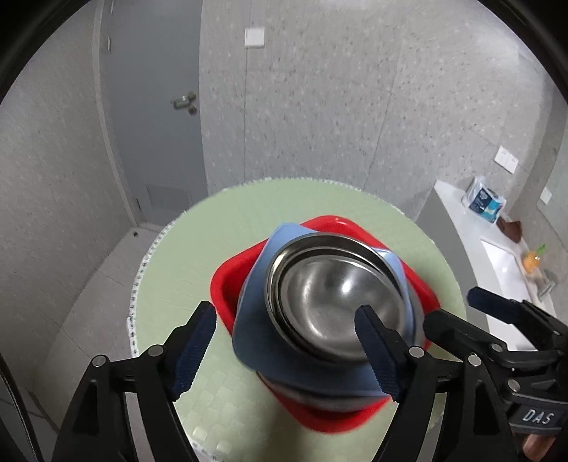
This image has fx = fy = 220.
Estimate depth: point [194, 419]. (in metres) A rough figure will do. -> 0.21 metres
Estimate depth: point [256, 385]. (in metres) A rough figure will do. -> 0.26 metres
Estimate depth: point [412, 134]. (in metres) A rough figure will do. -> 0.88 metres
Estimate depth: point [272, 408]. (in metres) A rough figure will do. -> 0.24 metres
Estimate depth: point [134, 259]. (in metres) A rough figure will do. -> 1.43 metres
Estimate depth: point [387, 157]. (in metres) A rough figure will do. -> 1.03 metres
